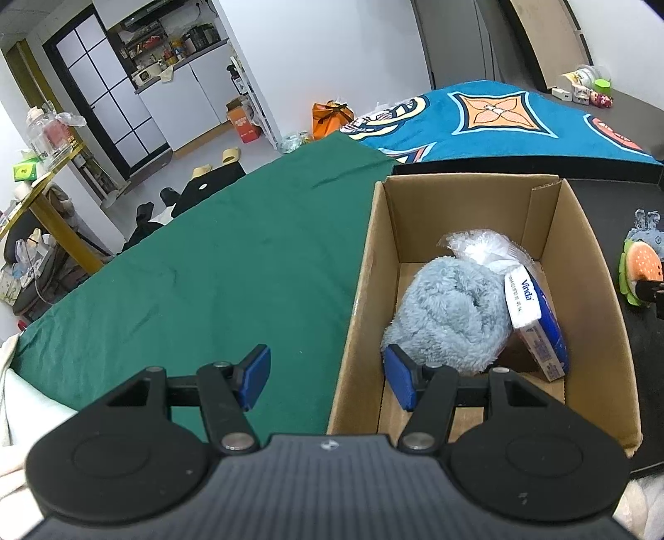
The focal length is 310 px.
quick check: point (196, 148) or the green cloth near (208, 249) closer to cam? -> the green cloth near (208, 249)
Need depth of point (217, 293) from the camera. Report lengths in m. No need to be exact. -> 0.39 m
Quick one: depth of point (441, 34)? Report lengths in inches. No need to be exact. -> 44 in
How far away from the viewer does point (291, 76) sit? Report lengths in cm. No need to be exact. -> 125 cm
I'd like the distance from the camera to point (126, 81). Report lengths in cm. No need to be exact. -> 204 cm
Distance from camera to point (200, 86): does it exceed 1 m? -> yes
